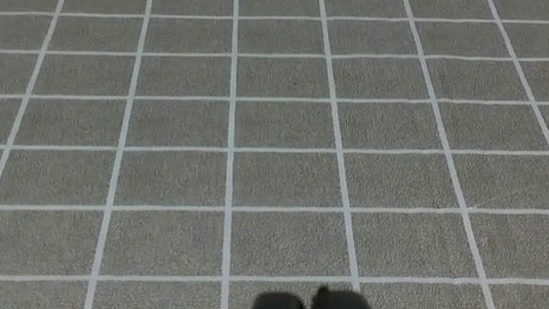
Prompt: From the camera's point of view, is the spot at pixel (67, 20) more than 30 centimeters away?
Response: Yep.

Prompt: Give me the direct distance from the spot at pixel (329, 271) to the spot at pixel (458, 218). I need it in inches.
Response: They're about 2.5 inches apart.

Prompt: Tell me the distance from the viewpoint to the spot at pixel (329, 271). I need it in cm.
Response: Looks like 35.1 centimeters.

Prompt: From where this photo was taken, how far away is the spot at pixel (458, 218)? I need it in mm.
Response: The camera is 378 millimeters from the spot at pixel (458, 218).

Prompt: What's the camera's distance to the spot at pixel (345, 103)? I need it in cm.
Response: Roughly 44.0 centimeters.

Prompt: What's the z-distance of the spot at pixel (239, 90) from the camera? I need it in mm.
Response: Roughly 446 millimeters.

